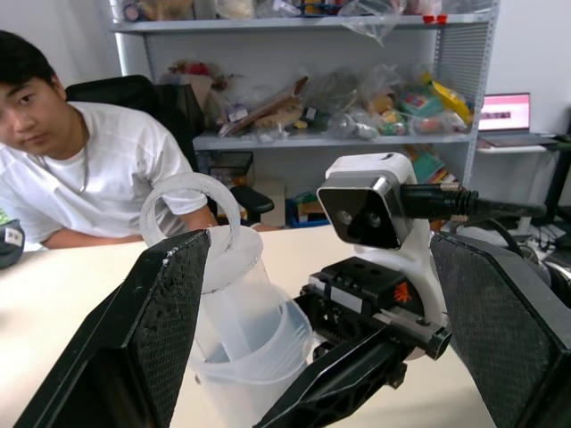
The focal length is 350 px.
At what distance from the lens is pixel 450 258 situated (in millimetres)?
92

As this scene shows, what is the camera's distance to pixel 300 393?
121 mm

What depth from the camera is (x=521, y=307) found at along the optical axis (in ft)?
0.213

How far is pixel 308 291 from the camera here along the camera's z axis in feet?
0.653

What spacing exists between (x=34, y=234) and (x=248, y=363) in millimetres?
869

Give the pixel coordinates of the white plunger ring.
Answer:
(189,201)

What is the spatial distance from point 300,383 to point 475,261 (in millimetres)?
79

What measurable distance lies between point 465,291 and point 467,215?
0.267 ft

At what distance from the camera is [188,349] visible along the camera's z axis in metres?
0.083

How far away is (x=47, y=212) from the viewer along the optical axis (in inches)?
31.56

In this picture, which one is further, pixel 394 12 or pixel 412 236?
pixel 394 12

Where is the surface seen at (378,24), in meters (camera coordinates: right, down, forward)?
(0.323, -0.698, 1.238)

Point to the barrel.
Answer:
(241,329)

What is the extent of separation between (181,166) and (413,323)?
2.574 feet

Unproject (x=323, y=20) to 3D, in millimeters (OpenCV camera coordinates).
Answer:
(123, -701, 1216)

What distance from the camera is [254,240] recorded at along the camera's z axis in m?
0.175

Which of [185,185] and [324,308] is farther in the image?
[324,308]

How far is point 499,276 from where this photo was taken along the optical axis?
0.232 ft

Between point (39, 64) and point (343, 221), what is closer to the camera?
point (343, 221)
